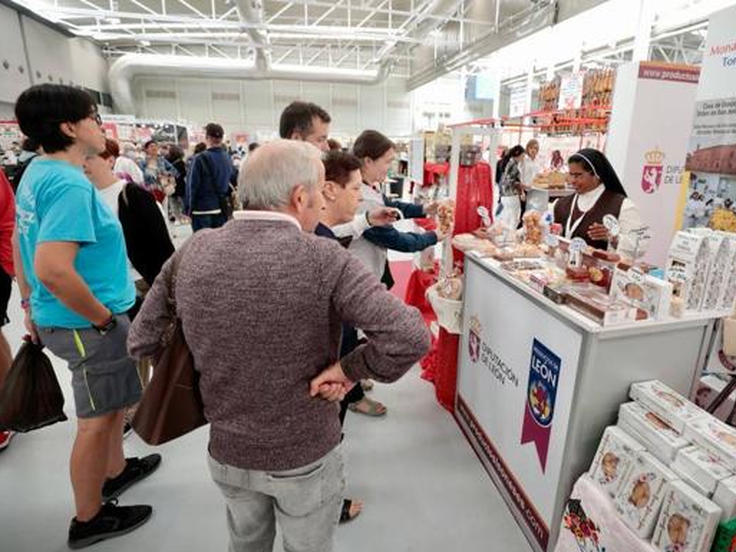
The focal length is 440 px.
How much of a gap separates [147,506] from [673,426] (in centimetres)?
225

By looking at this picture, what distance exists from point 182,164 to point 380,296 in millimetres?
9153

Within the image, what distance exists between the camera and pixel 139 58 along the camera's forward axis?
1473 cm

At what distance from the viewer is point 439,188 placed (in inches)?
198

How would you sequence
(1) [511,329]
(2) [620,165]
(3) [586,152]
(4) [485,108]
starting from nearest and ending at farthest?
(1) [511,329] → (3) [586,152] → (2) [620,165] → (4) [485,108]

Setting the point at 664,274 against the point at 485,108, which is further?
the point at 485,108

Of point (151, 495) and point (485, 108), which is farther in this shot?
point (485, 108)

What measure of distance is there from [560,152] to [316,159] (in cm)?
685

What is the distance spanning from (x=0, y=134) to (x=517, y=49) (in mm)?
10566

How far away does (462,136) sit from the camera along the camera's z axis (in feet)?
8.90

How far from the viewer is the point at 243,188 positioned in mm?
1071

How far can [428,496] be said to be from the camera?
2191mm

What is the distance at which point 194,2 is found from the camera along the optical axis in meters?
12.8

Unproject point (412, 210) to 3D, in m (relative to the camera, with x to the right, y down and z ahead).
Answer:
(0.31, -0.45, 3.01)

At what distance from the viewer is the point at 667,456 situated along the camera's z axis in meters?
1.34

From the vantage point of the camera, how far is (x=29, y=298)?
78.0 inches

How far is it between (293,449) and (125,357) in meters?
1.10

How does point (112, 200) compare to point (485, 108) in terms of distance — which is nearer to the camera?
point (112, 200)

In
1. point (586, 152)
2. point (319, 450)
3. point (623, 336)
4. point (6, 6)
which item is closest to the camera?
point (319, 450)

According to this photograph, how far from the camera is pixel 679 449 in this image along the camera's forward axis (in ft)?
4.29

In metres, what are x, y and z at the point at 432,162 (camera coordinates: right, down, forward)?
(0.90, -1.56, 6.01)

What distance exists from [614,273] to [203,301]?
4.64ft

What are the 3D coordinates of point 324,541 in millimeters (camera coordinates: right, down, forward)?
(-122, 771, 1291)
